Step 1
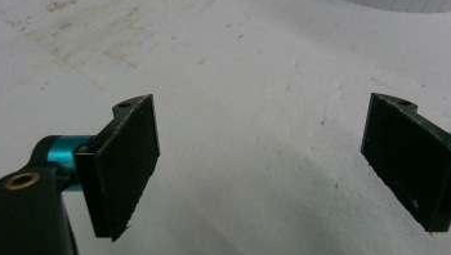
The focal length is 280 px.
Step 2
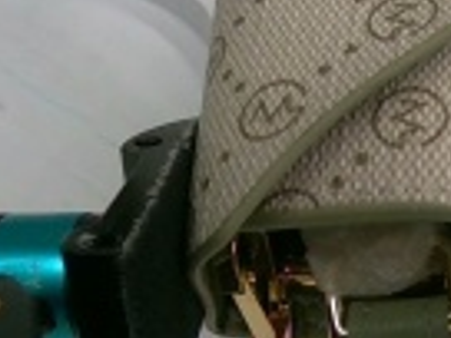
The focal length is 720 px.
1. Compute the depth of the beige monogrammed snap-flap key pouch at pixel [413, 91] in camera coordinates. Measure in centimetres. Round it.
Roughly 9 centimeters
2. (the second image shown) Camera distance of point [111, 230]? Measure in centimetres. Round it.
Roughly 8 centimeters
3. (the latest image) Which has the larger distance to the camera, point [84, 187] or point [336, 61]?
Point [84, 187]
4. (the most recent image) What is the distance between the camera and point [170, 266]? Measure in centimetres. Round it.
Roughly 9 centimeters
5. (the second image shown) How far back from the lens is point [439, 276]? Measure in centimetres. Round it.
Roughly 9 centimeters
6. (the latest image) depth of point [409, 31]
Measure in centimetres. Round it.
Roughly 9 centimeters
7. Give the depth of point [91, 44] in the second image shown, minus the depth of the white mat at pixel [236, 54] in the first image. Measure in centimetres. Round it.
8 centimeters
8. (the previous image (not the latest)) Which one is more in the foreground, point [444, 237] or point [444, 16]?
Point [444, 237]
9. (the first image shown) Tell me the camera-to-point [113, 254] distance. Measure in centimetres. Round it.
Roughly 11 centimeters
